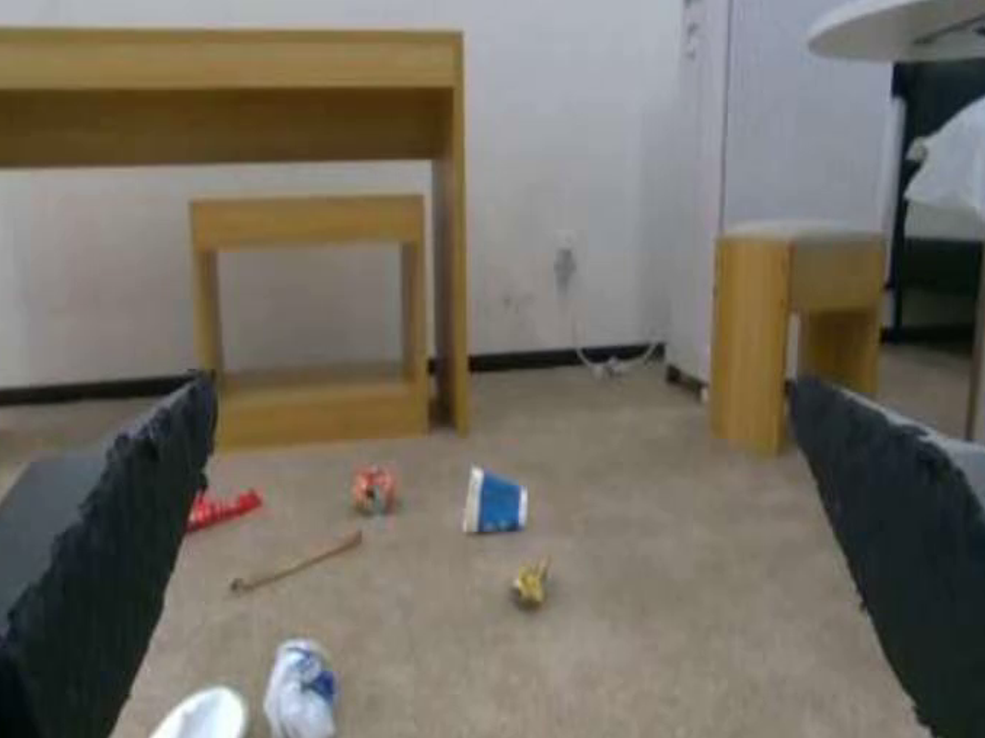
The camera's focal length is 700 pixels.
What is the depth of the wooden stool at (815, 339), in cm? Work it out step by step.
Real size ≈ 40.6 cm
Edge pixels: (714, 335), (878, 343)
Apparent size = sqrt((878 - 714)^2 + (343 - 335)^2) = 164 px
Depth = focal length * real size / apparent size = 700 * 40.6 / 164 = 173.3 cm
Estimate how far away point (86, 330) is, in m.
2.25
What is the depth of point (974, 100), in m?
2.69
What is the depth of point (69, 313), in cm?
223.5
